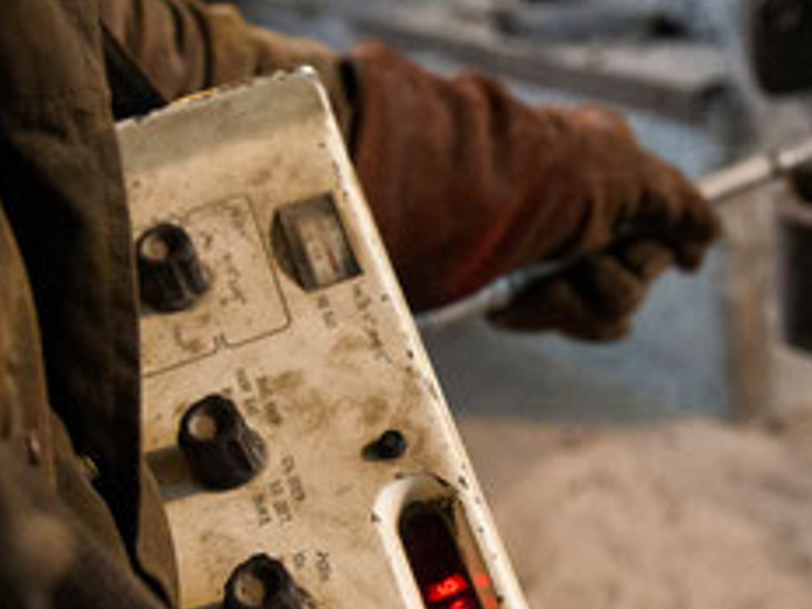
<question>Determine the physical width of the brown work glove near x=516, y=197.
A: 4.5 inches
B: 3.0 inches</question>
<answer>A: 4.5 inches</answer>
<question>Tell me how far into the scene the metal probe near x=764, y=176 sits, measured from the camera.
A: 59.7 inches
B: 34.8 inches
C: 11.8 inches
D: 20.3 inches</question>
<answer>B: 34.8 inches</answer>
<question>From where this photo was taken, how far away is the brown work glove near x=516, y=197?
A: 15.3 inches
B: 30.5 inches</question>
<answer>B: 30.5 inches</answer>
